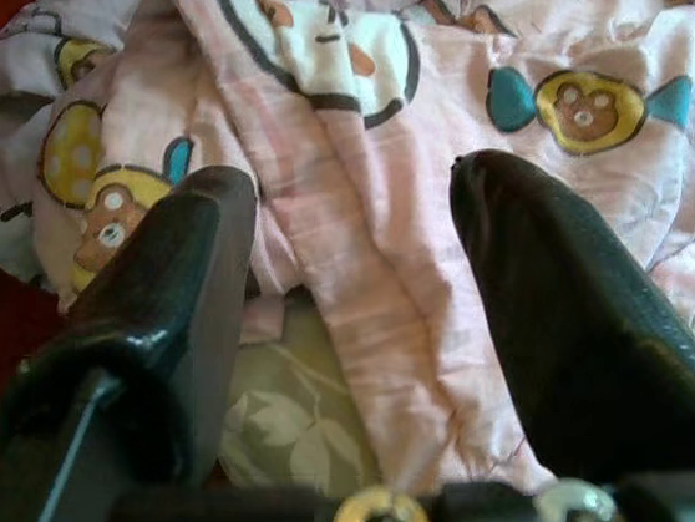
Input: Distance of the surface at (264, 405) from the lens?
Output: 0.324 m.
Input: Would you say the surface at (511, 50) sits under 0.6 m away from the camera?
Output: Yep.
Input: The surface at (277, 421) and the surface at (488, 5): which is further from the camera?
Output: The surface at (488, 5).
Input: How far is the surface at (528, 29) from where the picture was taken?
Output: 0.466 m.
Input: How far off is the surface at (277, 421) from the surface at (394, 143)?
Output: 0.192 m.
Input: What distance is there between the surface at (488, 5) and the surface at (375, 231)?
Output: 0.330 m.
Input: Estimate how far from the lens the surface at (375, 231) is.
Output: 0.298 m.
